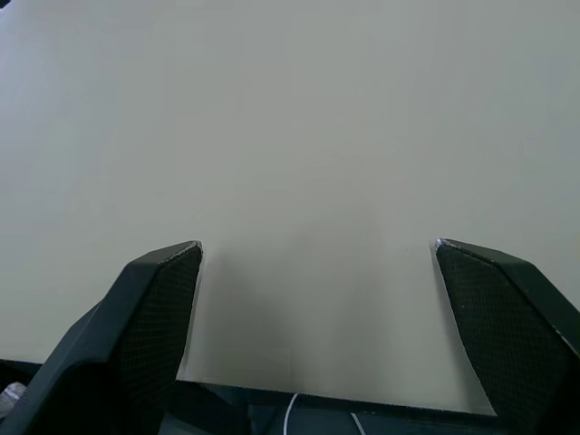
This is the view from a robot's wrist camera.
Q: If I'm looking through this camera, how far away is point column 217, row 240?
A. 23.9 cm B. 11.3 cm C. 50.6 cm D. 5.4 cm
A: B. 11.3 cm
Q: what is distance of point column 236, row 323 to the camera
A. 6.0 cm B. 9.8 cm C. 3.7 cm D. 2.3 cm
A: B. 9.8 cm
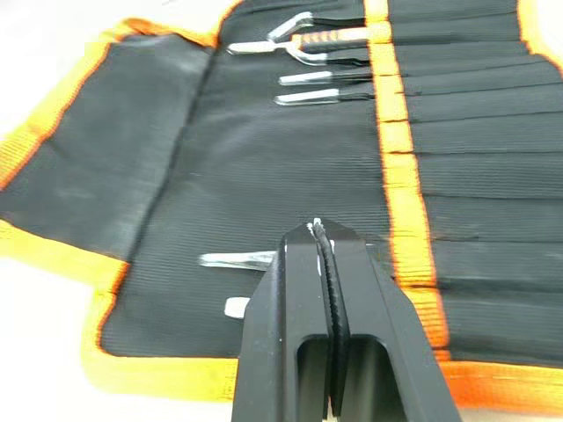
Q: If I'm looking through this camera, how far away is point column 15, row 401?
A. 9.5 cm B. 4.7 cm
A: A. 9.5 cm
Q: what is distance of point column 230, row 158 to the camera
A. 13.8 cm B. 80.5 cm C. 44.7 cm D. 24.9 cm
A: A. 13.8 cm
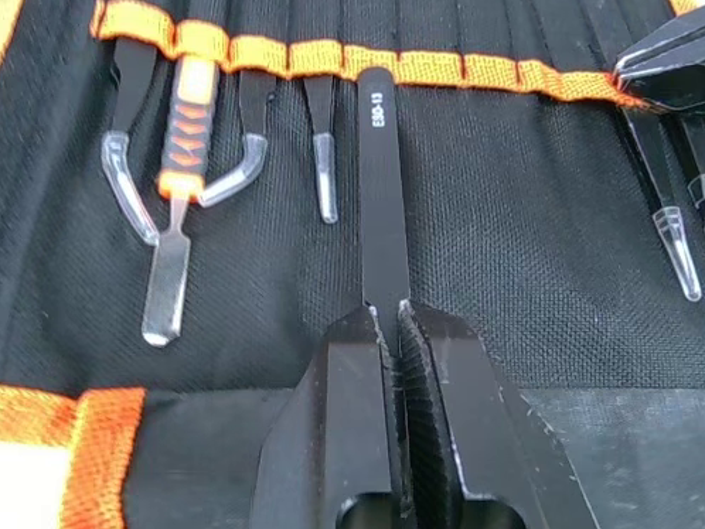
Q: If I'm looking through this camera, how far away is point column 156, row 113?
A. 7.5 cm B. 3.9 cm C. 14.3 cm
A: C. 14.3 cm
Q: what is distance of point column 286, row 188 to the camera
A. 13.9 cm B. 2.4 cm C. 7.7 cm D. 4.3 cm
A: A. 13.9 cm
